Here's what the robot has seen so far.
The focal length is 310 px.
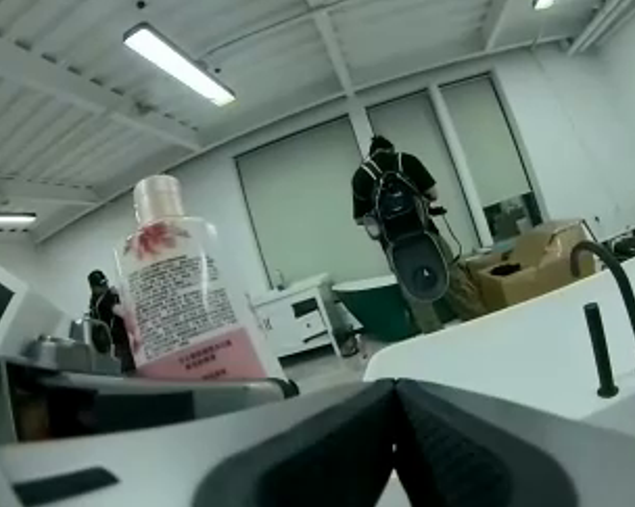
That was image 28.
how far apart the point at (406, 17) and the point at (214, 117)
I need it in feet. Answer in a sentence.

I get 8.0 ft.

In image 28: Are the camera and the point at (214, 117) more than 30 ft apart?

No

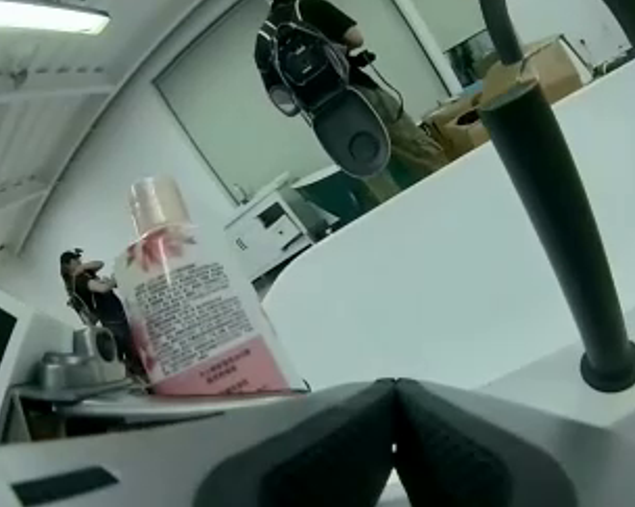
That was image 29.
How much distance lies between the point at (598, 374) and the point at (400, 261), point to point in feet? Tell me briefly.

Approximately 2.5 ft.

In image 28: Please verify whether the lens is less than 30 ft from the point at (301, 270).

Yes

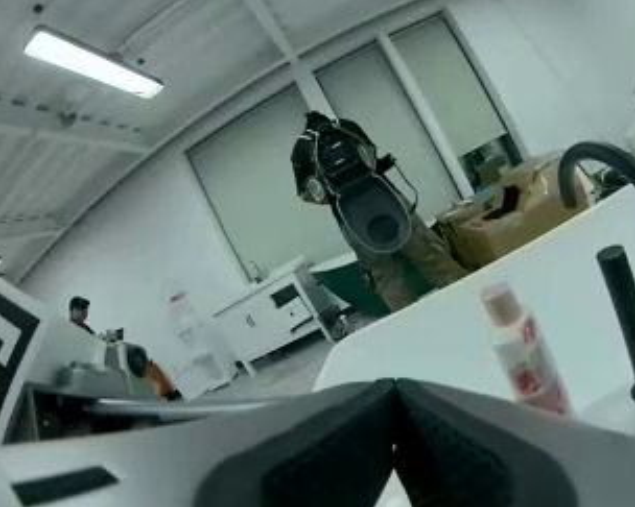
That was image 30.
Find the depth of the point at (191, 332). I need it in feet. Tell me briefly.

Estimated at 11.7 ft.

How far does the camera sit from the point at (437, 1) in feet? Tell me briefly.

Maybe 9.3 ft.

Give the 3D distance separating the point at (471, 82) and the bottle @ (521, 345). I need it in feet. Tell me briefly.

12.5 ft or so.

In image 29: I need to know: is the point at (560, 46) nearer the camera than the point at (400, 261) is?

No

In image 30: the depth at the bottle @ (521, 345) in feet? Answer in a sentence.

The bottle @ (521, 345) sits about 0.8 ft away.

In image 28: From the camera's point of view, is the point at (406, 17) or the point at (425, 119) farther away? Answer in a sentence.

The point at (425, 119) is the more distant one.

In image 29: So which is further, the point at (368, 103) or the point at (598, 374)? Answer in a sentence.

My answer is the point at (368, 103).

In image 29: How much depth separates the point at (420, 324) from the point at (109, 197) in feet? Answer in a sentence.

My estimate is 10.1 ft.

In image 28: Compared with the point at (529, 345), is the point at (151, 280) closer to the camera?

Yes

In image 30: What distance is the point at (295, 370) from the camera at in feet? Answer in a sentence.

It's about 9.5 ft away.

